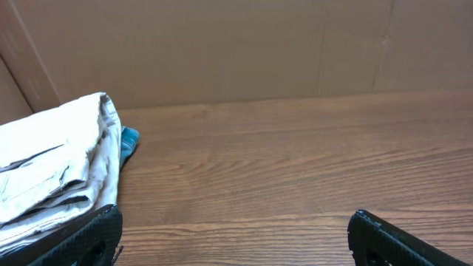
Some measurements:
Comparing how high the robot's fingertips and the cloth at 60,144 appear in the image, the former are lower.
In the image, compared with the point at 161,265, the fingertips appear higher.
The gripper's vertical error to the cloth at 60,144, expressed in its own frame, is 3.0 inches down.
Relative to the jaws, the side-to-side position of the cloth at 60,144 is 9.0 inches left.
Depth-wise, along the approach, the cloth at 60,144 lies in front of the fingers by 7.8 inches.
